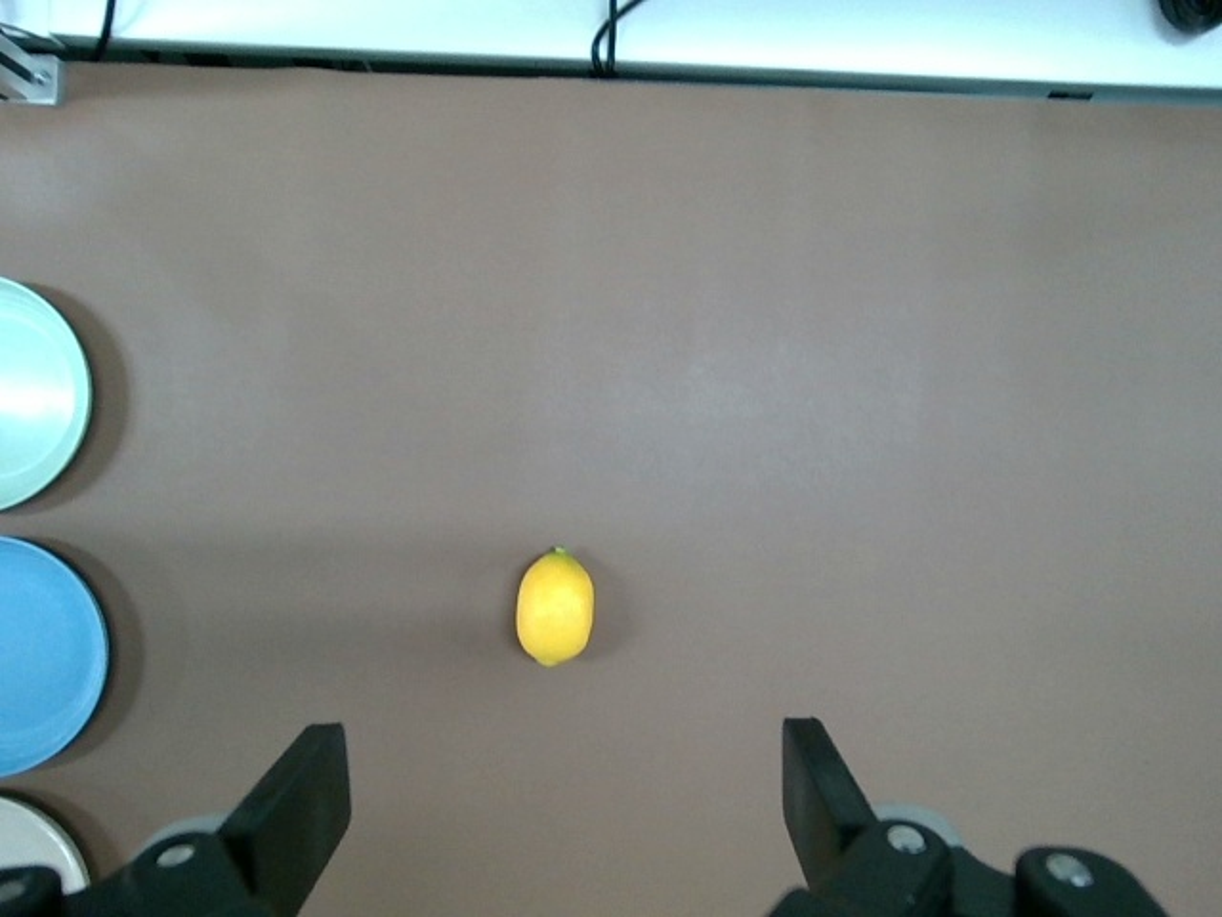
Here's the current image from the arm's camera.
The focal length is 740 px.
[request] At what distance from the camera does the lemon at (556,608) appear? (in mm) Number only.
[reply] 560
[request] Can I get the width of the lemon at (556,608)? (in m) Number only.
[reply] 0.063
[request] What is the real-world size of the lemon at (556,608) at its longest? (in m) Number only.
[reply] 0.090
